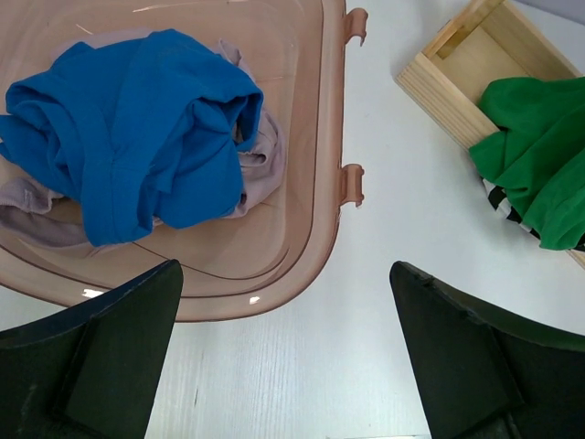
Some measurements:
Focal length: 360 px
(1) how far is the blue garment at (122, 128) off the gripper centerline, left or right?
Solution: left: 13 centimeters
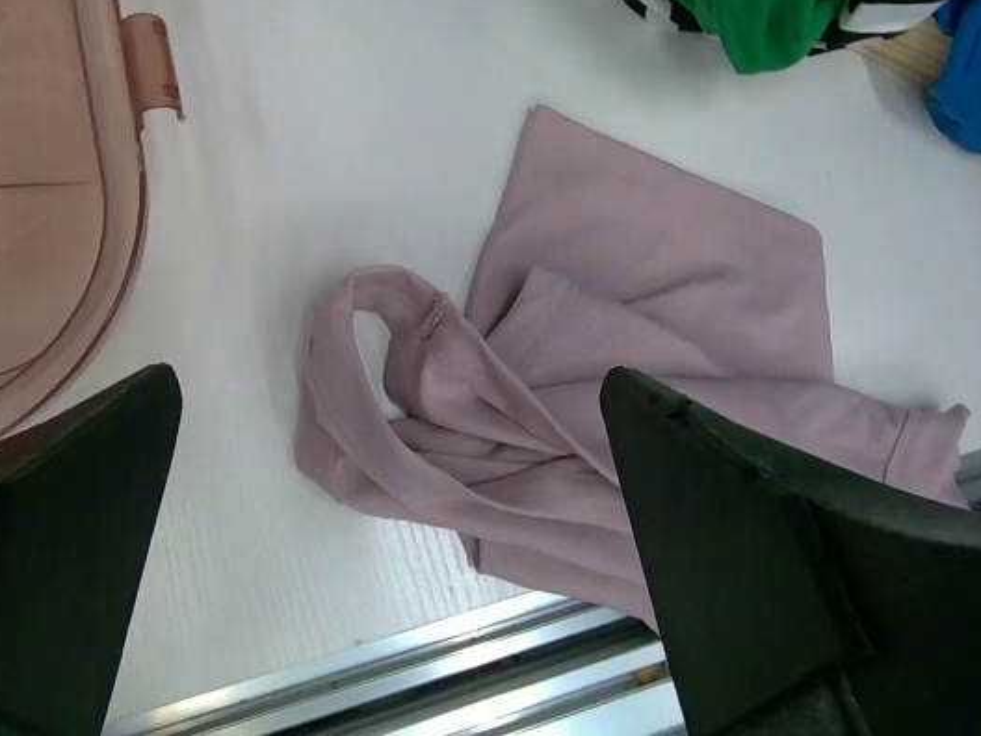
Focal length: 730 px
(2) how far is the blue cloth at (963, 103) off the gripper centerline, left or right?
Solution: right: 31 centimeters
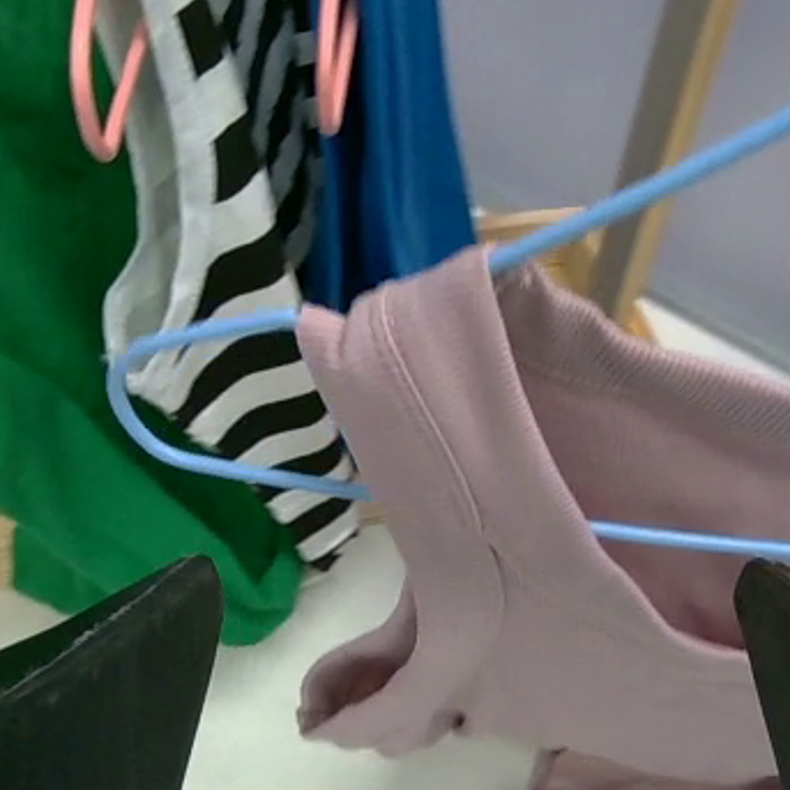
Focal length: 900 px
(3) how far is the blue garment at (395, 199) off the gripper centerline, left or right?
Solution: left: 4 centimeters
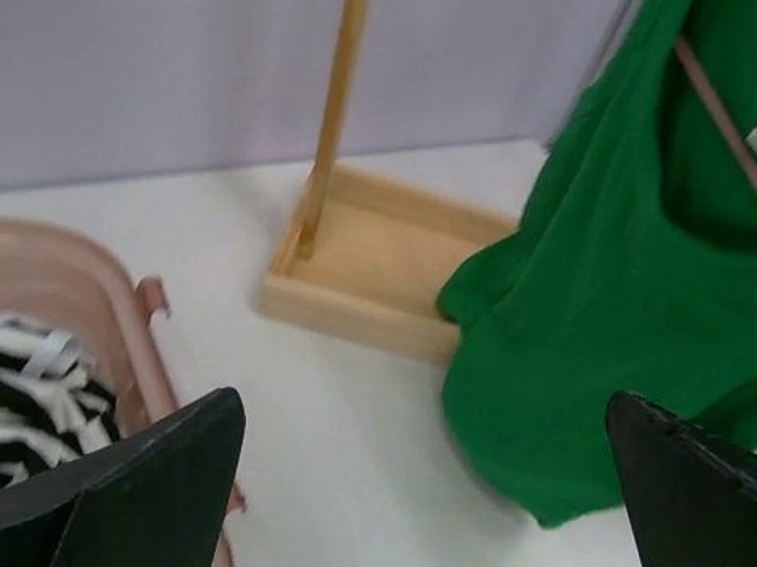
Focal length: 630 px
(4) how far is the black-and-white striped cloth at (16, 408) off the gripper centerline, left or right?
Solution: left: 26 centimeters
